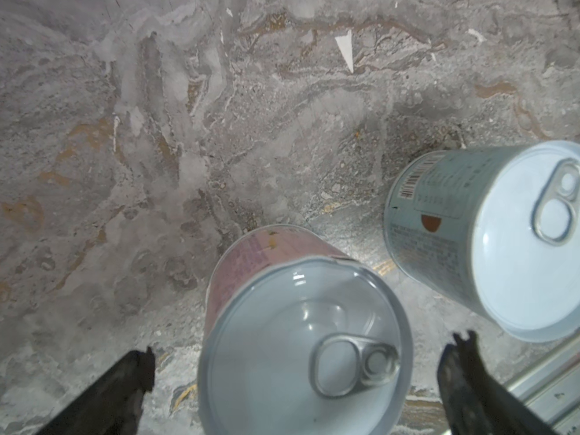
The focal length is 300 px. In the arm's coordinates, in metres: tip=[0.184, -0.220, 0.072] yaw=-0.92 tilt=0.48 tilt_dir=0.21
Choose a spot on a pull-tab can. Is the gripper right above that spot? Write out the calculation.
Pull-tab can: pixel (506, 225)
Spot straight below the gripper: (286, 360)
Error right in the picture ≈ 0.086 m
Error up in the picture ≈ 0.039 m
Picture right, in the arm's axes = (cos(yaw), sin(yaw)) = (cos(-0.92), sin(-0.92)) = (0.606, -0.796)
Picture up, in the arm's axes = (-sin(yaw), cos(yaw)) = (0.796, 0.606)
Move = error right × picture right + error up × picture up = 0.086 × (0.606, -0.796) + 0.039 × (0.796, 0.606) = (0.083, -0.045) m
Goal = tip + move = (0.184, -0.220) + (0.083, -0.045) = (0.267, -0.265) m
Distance to move = √(0.083² + (-0.045)²) = 0.094 m
Lined up (within 0.02 m)? 0.094 ≥ 0.02, so no
